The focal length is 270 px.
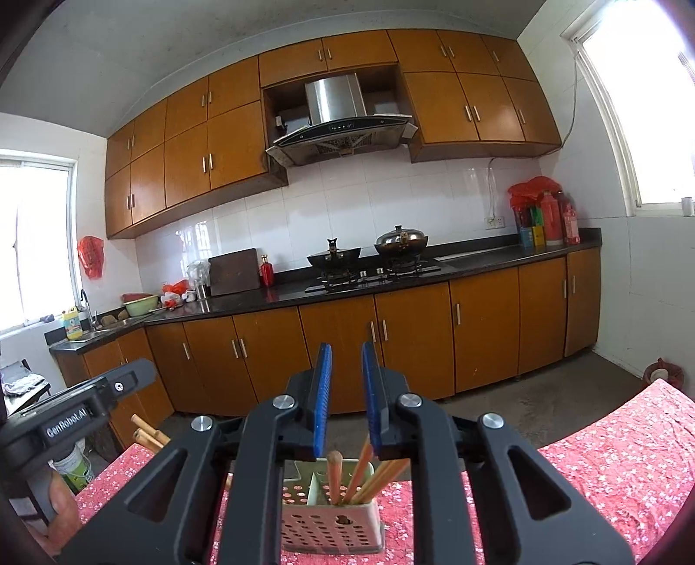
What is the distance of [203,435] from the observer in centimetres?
6.0

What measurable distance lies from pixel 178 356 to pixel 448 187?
6.942 feet

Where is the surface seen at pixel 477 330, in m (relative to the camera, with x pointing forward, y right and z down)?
(1.258, 0.675, 0.249)

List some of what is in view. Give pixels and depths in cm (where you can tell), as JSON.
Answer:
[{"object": "floor", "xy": [543, 404], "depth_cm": 102.9}, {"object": "window", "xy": [652, 108]}]

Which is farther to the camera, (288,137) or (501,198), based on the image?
(501,198)

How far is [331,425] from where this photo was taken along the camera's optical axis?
134.5cm

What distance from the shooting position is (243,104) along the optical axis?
4.406 ft

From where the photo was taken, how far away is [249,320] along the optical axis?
1.321 m

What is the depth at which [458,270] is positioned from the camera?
1242mm

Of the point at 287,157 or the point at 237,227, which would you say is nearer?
the point at 287,157

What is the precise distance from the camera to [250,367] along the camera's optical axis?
1364 millimetres

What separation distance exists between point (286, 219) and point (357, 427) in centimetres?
140.2

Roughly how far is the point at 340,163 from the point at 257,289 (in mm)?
1038

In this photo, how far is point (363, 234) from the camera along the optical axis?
5.832 ft

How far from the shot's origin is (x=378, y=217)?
5.762 feet

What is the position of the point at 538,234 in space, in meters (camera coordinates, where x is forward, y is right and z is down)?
(1.455, 1.291, -0.323)

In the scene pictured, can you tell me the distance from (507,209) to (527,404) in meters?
1.349

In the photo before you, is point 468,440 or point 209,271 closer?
point 468,440
